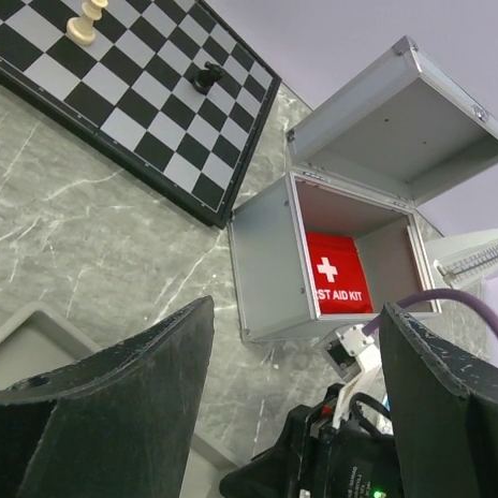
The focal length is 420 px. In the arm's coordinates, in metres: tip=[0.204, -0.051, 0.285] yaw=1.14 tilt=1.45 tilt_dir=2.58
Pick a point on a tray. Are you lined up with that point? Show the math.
Tray: at (37, 342)
Where the gripper would land if lowered vertically: (41, 403)
Offset right in the image ≈ -0.016 m
Offset up in the image ≈ 0.043 m
Image right, in the arm's axes = (cos(yaw), sin(yaw)) = (cos(1.14), sin(1.14)) = (0.418, 0.909)
Image up, in the arm's axes = (-sin(yaw), cos(yaw)) = (-0.909, 0.418)
Move = offset right × image right + offset up × image up = -0.016 × (0.418, 0.909) + 0.043 × (-0.909, 0.418) = (-0.046, 0.003) m
Goal = tip + move = (0.204, -0.051) + (-0.046, 0.003) = (0.158, -0.048) m
Length of the move = √((-0.046)² + 0.003²) = 0.046 m
Lined up (within 0.02 m)? 0.046 ≥ 0.02, so no
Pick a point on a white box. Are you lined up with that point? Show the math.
White box: at (401, 134)
Where the gripper would land if lowered vertically: (41, 403)
Offset right in the image ≈ 0.228 m
Offset up in the image ≈ 0.311 m
Image right, in the arm's axes = (cos(yaw), sin(yaw)) = (cos(1.14), sin(1.14)) = (0.418, 0.909)
Image up, in the arm's axes = (-sin(yaw), cos(yaw)) = (-0.909, 0.418)
Move = offset right × image right + offset up × image up = 0.228 × (0.418, 0.909) + 0.311 × (-0.909, 0.418) = (-0.187, 0.337) m
Goal = tip + move = (0.204, -0.051) + (-0.187, 0.337) = (0.017, 0.286) m
Length of the move = √((-0.187)² + 0.337²) = 0.385 m
Lined up (within 0.02 m)? 0.385 ≥ 0.02, so no
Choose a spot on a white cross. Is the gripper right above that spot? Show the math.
White cross: at (327, 268)
Where the gripper would land if lowered vertically: (41, 403)
Offset right in the image ≈ 0.274 m
Offset up in the image ≈ 0.208 m
Image right, in the arm's axes = (cos(yaw), sin(yaw)) = (cos(1.14), sin(1.14)) = (0.418, 0.909)
Image up, in the arm's axes = (-sin(yaw), cos(yaw)) = (-0.909, 0.418)
Move = offset right × image right + offset up × image up = 0.274 × (0.418, 0.909) + 0.208 × (-0.909, 0.418) = (-0.075, 0.336) m
Goal = tip + move = (0.204, -0.051) + (-0.075, 0.336) = (0.129, 0.285) m
Length of the move = √((-0.075)² + 0.336²) = 0.344 m
Lined up (within 0.02 m)? 0.344 ≥ 0.02, so no
